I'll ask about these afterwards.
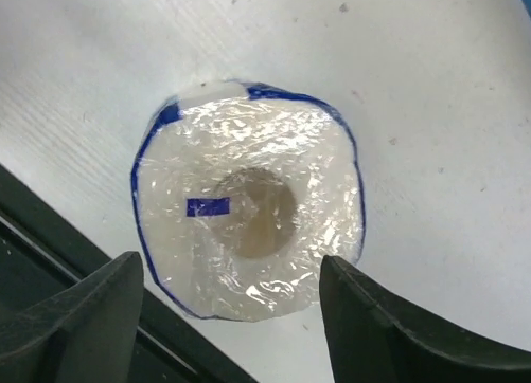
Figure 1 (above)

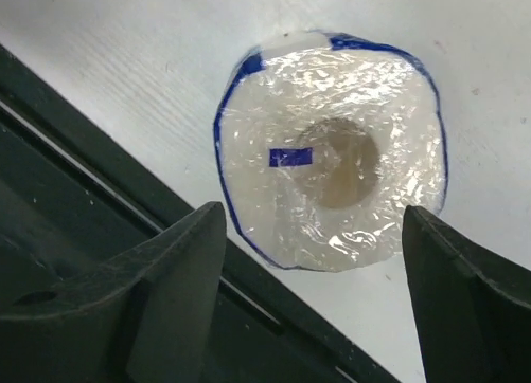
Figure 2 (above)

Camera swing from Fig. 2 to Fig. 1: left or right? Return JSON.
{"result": "right"}

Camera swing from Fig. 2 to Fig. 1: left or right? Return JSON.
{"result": "right"}

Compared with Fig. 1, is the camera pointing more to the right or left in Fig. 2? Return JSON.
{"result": "left"}

